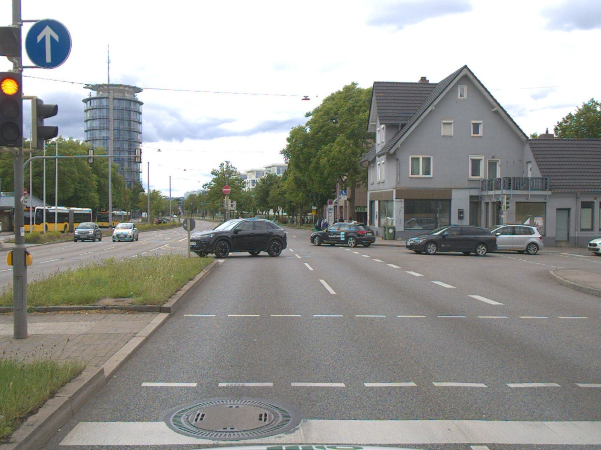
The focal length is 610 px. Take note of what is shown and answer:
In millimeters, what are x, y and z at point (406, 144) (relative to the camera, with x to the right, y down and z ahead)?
(7688, -5534, 44064)

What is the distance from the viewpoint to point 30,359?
21.0 feet

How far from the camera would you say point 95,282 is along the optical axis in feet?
38.1

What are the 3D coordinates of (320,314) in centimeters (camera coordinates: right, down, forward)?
(34, 142, 1005)

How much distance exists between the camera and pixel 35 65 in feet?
23.8

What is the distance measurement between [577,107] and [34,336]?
54012mm

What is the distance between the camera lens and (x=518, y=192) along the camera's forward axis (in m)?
40.1

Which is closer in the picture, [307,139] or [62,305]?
[62,305]

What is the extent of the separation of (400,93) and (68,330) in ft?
143

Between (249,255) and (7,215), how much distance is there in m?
55.9

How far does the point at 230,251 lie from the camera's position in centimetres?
2458

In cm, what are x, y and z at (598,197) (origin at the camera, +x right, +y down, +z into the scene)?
(1979, -173, 4080)

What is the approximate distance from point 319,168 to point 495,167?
2038cm

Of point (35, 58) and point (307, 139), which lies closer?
point (35, 58)

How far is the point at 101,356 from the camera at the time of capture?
6563 mm

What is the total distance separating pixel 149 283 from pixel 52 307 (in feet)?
6.25

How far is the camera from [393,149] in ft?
142

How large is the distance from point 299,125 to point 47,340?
5500 centimetres

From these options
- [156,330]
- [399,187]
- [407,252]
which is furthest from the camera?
[399,187]

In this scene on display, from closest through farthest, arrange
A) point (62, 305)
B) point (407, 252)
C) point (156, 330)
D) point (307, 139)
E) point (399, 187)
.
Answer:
point (156, 330) → point (62, 305) → point (407, 252) → point (399, 187) → point (307, 139)

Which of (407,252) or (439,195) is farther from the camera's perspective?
(439,195)

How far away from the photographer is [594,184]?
4092cm

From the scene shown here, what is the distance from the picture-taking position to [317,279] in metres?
15.9
